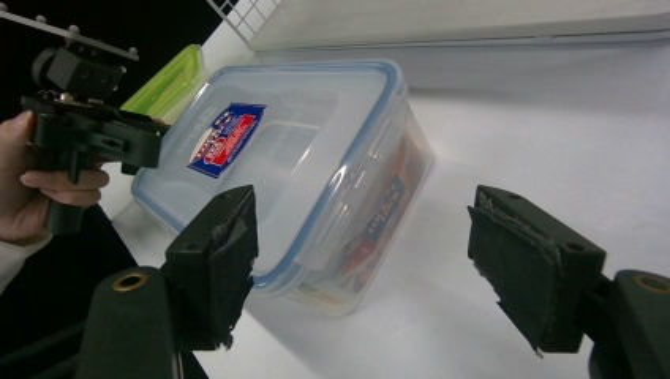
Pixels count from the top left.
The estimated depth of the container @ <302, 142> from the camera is 0.164 meters.
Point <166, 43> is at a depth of 0.995 meters.
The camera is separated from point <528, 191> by 0.166 meters.
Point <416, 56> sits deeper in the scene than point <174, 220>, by 0.069 meters.
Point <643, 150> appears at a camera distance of 0.149 meters.
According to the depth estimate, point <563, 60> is 0.192 meters from the camera.
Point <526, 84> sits 0.197 meters from the camera.
